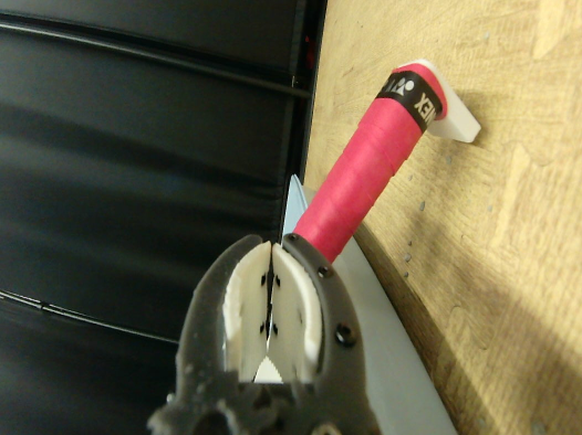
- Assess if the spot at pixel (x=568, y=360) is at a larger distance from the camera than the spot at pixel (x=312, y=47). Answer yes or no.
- No
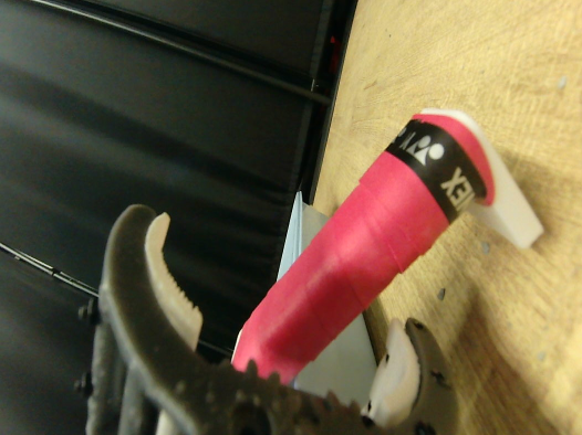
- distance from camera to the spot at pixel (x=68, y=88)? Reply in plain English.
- The range from the camera to the spot at pixel (x=68, y=88) is 58.1 centimeters.
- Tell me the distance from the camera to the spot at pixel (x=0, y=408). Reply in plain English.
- The spot at pixel (x=0, y=408) appears at a camera distance of 56.2 centimeters.
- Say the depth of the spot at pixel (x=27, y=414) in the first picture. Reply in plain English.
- The camera sees the spot at pixel (x=27, y=414) in the first picture at a depth of 63.2 centimeters.
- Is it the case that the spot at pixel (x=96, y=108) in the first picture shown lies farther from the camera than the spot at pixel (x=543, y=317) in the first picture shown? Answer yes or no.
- Yes
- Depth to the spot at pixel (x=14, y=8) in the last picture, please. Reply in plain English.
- From where the picture was taken, the spot at pixel (x=14, y=8) in the last picture is about 54.8 centimeters away.
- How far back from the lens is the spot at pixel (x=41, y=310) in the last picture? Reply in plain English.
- The spot at pixel (x=41, y=310) in the last picture lies at roughly 62.4 centimeters from the camera.
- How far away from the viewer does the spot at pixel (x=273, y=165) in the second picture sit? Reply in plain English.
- The spot at pixel (x=273, y=165) in the second picture lies at roughly 62.4 centimeters from the camera.
